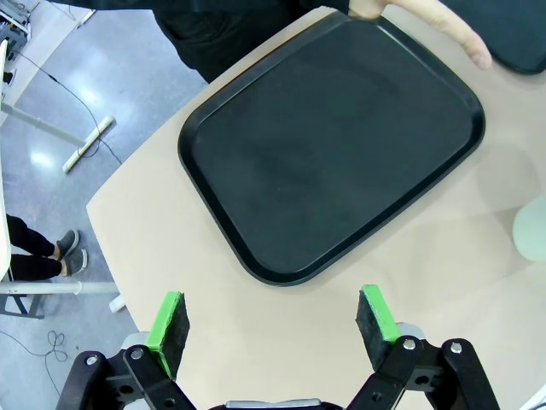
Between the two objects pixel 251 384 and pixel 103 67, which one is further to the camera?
pixel 103 67

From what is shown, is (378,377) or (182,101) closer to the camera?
(378,377)

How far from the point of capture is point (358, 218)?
32.8cm

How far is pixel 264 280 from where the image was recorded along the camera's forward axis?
0.330 meters

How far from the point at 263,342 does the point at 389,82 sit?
0.349 meters

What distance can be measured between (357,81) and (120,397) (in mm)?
389

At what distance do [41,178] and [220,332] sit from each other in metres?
2.219

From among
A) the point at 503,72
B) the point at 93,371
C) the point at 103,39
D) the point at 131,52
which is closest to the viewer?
the point at 93,371

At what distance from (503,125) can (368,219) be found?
0.715 feet

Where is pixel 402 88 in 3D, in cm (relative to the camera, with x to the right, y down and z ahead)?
(16.0, -15.1, 33.9)

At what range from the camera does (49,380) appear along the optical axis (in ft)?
4.811

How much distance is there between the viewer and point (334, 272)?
0.328 meters

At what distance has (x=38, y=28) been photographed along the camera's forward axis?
6.764ft

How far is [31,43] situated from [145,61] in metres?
1.908

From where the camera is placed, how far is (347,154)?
34.4 cm

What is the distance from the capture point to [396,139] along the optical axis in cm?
33.2

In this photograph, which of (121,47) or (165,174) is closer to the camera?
(165,174)

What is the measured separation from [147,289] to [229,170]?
0.644 ft

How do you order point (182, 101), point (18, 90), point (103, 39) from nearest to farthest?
point (182, 101)
point (103, 39)
point (18, 90)

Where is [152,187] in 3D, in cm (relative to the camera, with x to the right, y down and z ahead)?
(-17.1, -3.2, 41.4)

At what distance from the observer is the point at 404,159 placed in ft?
1.067

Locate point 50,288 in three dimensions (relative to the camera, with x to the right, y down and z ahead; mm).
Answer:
(-775, 271, 855)

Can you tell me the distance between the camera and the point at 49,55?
2.215 m
